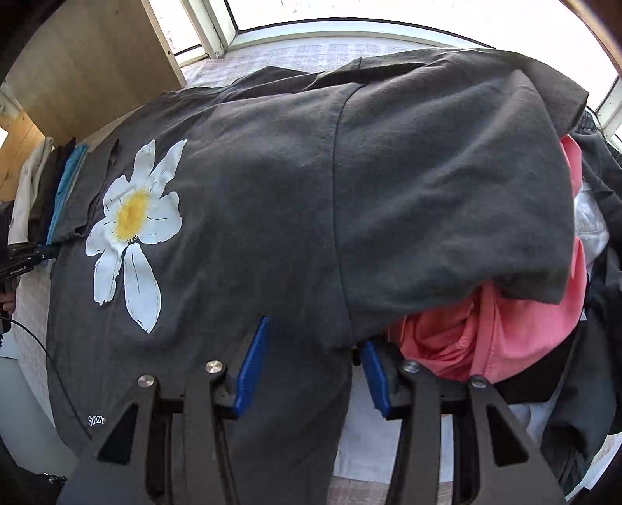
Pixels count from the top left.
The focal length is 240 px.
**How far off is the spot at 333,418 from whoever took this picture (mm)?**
119 mm

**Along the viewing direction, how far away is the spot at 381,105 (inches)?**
3.5 in

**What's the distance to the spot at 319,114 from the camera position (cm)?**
10.3 cm

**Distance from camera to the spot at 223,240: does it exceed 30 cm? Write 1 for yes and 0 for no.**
0

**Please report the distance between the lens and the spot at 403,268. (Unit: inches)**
3.2 in

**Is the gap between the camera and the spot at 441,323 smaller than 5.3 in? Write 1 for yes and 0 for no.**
1

